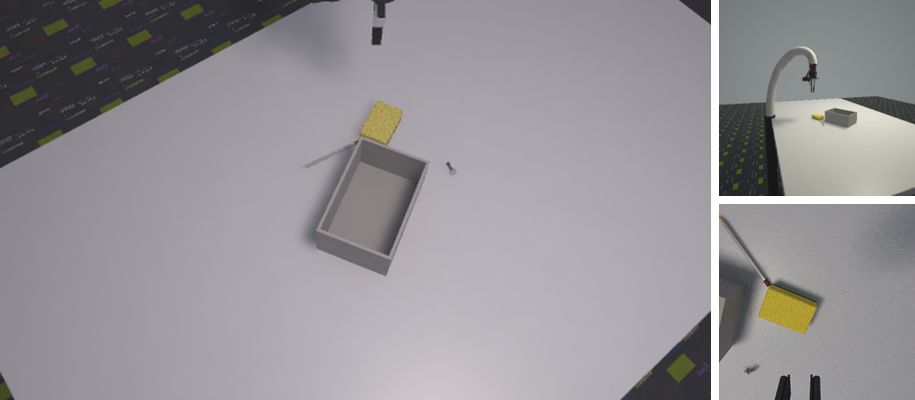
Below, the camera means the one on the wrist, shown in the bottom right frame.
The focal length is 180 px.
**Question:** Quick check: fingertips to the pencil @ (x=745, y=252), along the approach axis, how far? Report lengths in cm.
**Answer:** Counting only the direction the gripper points, the pencil @ (x=745, y=252) is ahead of the jaw tips by 21.9 cm.

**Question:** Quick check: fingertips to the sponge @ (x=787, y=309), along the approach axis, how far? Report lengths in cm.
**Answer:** Counting only the direction the gripper points, the sponge @ (x=787, y=309) is ahead of the jaw tips by 19.6 cm.

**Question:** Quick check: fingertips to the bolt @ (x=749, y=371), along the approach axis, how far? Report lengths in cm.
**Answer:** Counting only the direction the gripper points, the bolt @ (x=749, y=371) is ahead of the jaw tips by 21.8 cm.

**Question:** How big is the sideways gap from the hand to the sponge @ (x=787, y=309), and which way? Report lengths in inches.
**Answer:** The TCP must translate sideways to align with the sponge @ (x=787, y=309), by 1.5 in left.

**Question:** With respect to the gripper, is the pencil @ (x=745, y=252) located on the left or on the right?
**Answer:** The pencil @ (x=745, y=252) is positioned to the gripper's left.

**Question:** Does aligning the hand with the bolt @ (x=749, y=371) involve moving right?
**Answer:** no

